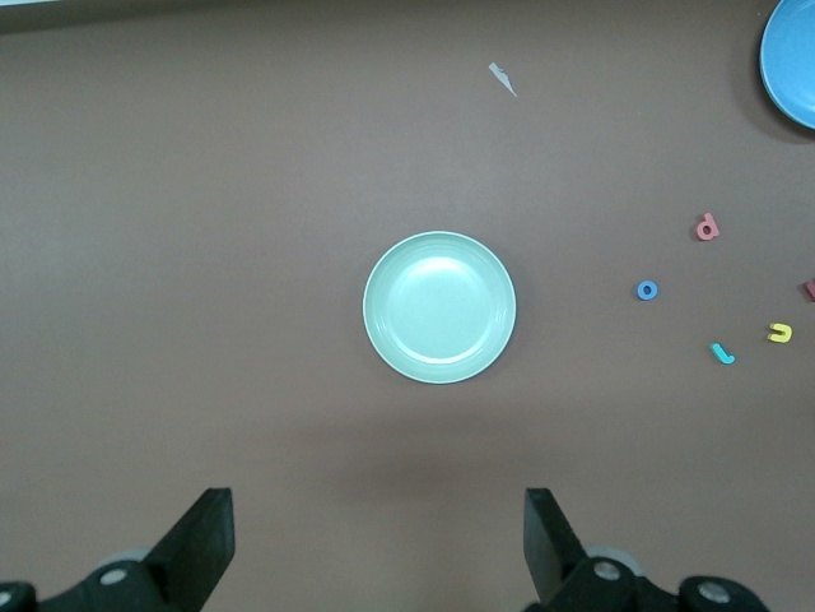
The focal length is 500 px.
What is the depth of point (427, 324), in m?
0.659
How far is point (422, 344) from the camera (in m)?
0.661
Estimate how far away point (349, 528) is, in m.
0.690
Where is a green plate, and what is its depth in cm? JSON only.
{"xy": [439, 293], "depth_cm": 65.6}
